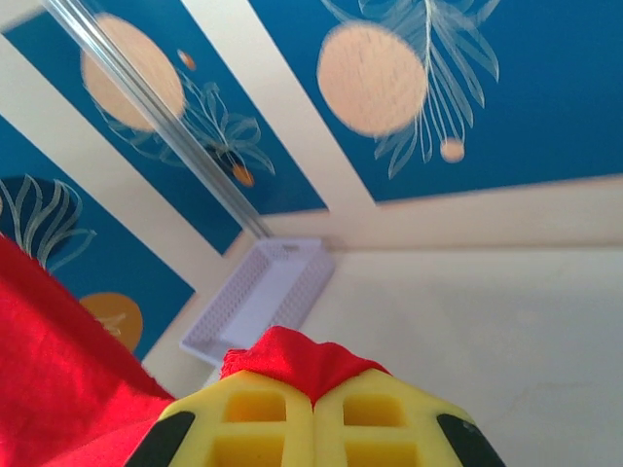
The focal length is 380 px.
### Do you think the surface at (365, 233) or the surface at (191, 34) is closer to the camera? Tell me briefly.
The surface at (191, 34), I think.

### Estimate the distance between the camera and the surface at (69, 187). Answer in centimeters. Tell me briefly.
It's about 74.1 cm away.

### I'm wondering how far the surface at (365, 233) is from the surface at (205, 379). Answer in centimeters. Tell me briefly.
Close to 50.3 cm.

